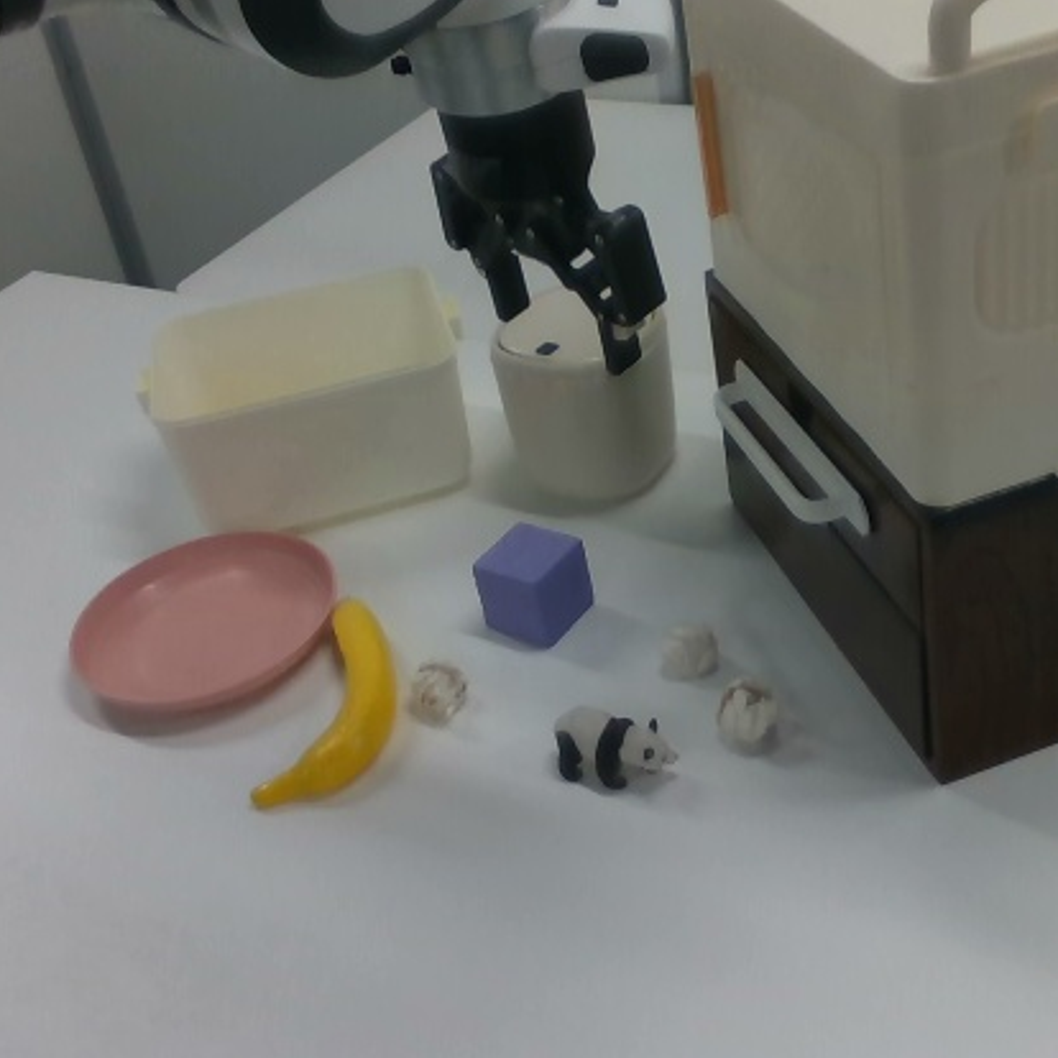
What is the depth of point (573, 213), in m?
0.794
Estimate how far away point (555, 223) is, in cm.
80.3
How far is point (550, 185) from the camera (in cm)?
78.0
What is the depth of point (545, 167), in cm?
77.3
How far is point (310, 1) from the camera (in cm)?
62.8
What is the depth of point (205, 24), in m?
0.672
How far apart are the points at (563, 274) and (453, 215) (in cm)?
9.3
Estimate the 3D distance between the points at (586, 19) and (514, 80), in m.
0.044
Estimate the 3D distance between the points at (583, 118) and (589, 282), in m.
0.086
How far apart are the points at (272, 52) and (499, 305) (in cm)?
27.5
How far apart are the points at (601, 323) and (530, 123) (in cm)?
12.3
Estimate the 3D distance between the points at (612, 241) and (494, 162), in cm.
7.0
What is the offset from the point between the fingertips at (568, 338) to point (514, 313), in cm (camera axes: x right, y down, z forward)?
-3.3, -1.7, 2.4
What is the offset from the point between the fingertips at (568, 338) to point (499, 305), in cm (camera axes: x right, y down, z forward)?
-4.1, -2.0, 1.2
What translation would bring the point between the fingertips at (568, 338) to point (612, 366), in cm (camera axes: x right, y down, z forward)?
2.6, 1.8, -3.7
